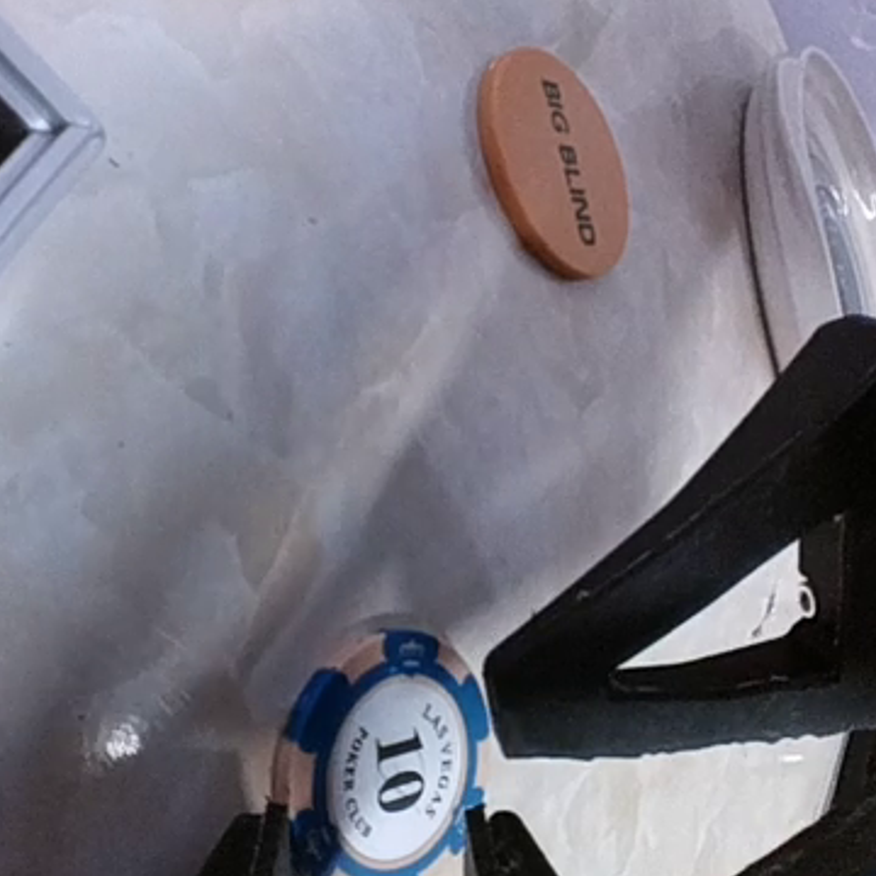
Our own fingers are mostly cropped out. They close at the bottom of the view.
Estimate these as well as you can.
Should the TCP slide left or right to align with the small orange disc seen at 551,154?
right
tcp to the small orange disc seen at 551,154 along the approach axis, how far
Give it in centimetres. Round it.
10
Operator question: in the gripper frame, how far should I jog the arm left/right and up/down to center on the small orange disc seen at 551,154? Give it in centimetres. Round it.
right: 4 and up: 6
